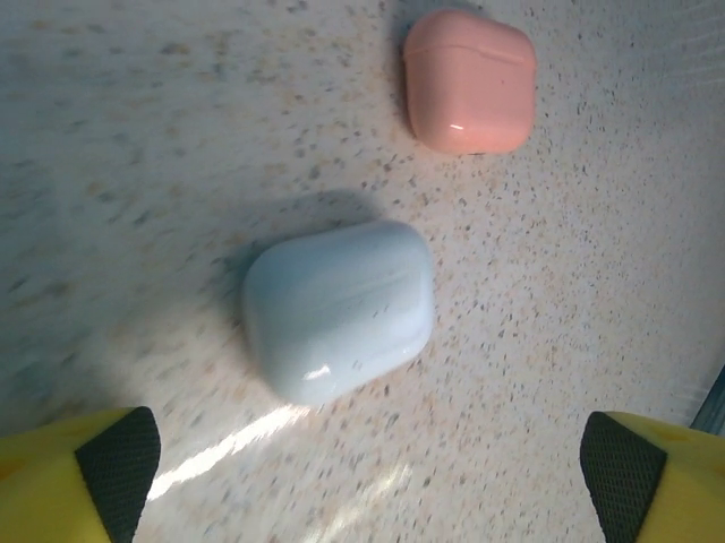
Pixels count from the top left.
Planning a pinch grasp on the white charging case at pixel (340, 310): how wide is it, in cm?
5.6 cm
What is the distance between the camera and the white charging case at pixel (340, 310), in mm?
110 mm
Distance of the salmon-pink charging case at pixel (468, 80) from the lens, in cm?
13.7 cm
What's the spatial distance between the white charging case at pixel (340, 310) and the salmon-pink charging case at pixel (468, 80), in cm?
8.4 cm
